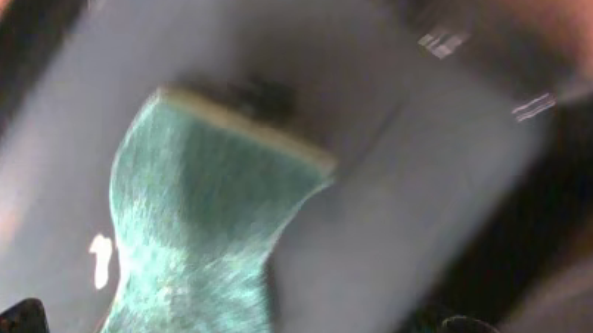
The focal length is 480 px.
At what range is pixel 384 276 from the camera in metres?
0.20

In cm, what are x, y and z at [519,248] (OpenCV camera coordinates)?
(8.6, 3.2, 19.9)

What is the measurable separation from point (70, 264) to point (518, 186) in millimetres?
179

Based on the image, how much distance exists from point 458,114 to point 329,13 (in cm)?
6.1

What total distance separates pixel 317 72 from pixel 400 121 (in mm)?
36

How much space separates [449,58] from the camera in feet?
0.61

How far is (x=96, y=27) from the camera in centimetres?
17.3

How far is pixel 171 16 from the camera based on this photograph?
0.17 m

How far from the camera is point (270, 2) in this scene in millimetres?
178

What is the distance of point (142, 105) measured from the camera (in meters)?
0.18

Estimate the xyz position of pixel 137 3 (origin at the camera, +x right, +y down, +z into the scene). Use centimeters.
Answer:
(-6.0, -6.2, 17.4)

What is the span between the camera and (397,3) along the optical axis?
182 mm

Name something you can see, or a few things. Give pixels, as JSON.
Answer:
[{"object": "green wavy-edged sponge", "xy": [199, 246]}]

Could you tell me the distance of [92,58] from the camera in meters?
0.17

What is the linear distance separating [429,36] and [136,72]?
111 millimetres
